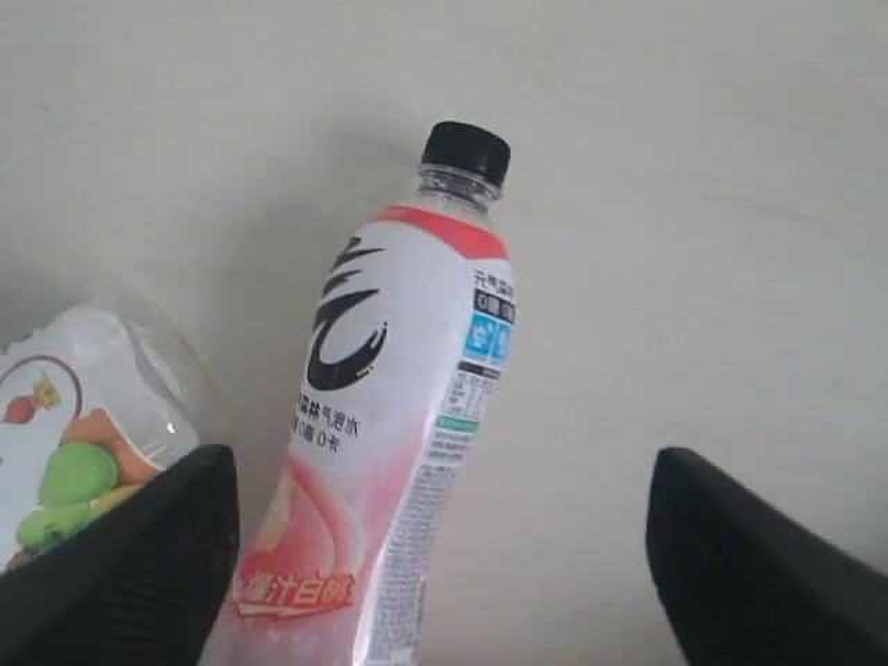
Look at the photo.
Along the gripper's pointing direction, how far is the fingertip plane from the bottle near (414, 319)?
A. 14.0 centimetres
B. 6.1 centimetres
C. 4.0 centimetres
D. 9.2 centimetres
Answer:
D.
